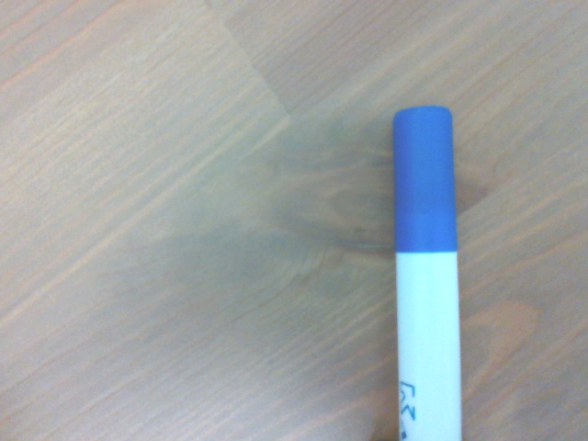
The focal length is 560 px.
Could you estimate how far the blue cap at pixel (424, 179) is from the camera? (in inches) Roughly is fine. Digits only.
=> 5
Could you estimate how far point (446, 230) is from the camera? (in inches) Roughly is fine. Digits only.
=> 5
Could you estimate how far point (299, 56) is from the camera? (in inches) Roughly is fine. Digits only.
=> 6
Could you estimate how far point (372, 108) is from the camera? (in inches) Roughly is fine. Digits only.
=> 6
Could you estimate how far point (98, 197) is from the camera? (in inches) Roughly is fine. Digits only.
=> 6
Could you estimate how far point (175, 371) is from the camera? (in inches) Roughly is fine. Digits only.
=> 6
